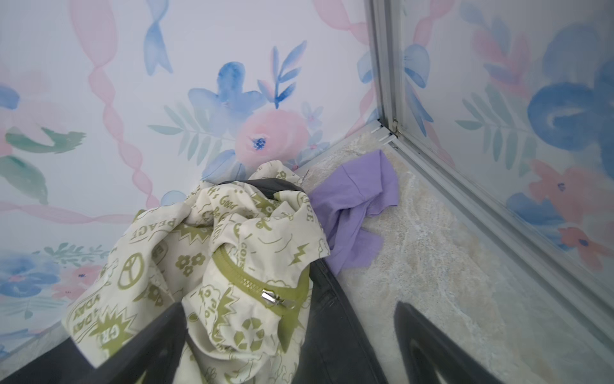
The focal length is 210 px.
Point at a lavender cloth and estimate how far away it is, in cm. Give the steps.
Position in the image: (356, 203)
Endpoints: (346, 162), (373, 259)
Span in the image = √((373 - 346)² + (259 - 162)²) = 101 px
Physical span ≈ 15.0 cm
Distance from the camera = focal length · physical span / span in the image = 210 · 15.0 / 101 = 31.2 cm
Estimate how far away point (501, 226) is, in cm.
29.8
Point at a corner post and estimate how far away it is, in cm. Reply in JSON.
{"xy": [385, 66], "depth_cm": 36.2}
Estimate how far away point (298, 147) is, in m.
0.448
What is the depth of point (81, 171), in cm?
34.7
